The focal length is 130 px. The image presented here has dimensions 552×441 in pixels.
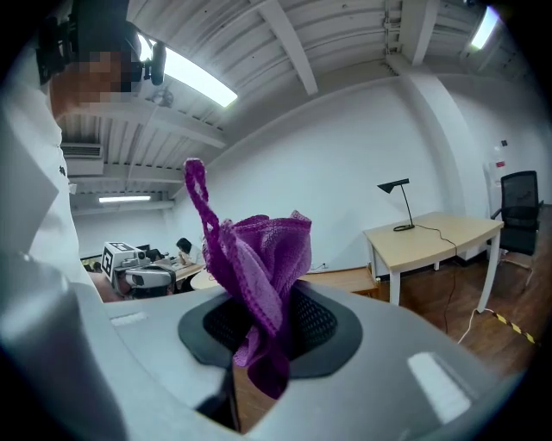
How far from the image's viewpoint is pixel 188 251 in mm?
1863

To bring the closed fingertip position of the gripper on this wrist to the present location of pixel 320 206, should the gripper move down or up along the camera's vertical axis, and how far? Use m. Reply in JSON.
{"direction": "up", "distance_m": 0.183}

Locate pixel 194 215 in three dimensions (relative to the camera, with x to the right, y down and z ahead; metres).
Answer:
(-1.958, -0.015, 2.757)

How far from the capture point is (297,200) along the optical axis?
172.7 cm

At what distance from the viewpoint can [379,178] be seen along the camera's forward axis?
48.79 inches

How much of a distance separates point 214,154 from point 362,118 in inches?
95.69

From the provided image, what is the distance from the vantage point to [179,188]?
2848 mm

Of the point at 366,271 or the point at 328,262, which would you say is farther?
the point at 328,262

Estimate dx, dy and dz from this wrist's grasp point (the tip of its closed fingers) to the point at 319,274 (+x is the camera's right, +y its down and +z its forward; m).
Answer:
(0.326, 0.385, 0.796)

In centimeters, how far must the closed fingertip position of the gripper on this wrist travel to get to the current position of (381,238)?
126.2

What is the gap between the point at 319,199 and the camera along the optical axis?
1.598 meters

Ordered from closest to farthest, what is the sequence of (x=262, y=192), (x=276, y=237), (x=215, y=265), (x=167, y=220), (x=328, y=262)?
(x=215, y=265), (x=276, y=237), (x=328, y=262), (x=262, y=192), (x=167, y=220)

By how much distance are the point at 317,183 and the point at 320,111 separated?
1.028 meters

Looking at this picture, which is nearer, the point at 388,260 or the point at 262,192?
the point at 388,260

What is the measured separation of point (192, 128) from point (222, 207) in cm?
144.6

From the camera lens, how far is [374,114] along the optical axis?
3.704 ft

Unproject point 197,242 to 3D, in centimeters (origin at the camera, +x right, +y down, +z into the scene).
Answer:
(-193.1, 62.9, 279.5)

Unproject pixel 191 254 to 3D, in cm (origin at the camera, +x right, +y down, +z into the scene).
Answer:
(-142.7, 63.3, 186.6)

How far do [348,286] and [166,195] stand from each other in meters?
4.757

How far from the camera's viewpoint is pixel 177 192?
2.945 metres

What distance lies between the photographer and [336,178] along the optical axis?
1474mm

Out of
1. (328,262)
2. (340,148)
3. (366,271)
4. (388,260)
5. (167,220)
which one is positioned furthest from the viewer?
(167,220)

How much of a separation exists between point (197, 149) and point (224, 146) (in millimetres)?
712

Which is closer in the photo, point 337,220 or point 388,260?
point 388,260

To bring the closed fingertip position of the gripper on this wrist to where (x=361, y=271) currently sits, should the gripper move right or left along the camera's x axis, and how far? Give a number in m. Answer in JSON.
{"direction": "right", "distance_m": 0.571}

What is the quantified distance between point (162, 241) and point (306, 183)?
14.285ft

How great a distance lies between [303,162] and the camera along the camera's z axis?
163.9cm
